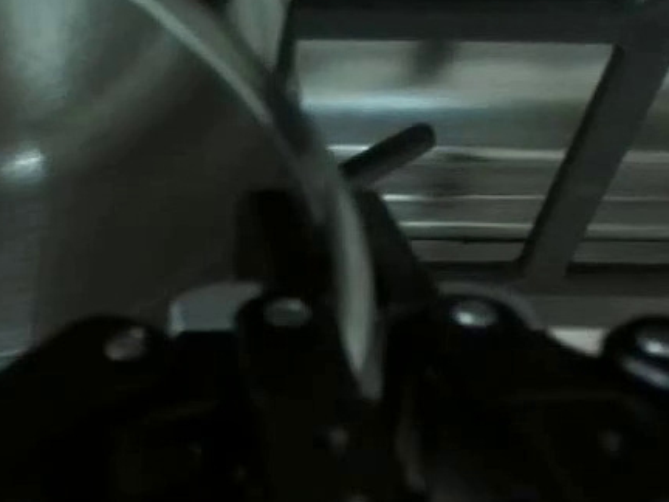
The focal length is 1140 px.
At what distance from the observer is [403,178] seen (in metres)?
0.352

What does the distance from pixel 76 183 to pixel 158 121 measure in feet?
0.078

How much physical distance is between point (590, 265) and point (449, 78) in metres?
0.069

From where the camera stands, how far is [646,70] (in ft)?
0.893

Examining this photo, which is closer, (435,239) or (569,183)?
(569,183)

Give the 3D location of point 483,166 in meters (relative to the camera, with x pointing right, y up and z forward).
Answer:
(0.043, 0.026, 0.352)

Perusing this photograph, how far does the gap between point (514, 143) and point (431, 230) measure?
3.7cm

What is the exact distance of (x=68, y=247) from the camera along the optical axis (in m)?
0.213

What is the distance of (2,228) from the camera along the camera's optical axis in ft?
0.718

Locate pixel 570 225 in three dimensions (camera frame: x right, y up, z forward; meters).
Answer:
(0.059, 0.007, 0.313)

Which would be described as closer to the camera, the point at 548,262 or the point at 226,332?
the point at 226,332

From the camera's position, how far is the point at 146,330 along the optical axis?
0.122m

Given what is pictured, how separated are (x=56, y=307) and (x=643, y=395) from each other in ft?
0.391

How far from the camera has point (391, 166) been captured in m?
0.284

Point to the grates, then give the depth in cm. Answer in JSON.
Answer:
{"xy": [462, 16], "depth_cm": 25.3}

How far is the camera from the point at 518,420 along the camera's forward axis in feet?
0.350

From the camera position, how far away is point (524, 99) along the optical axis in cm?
33.1

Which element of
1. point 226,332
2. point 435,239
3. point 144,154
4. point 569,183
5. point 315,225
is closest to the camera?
point 226,332
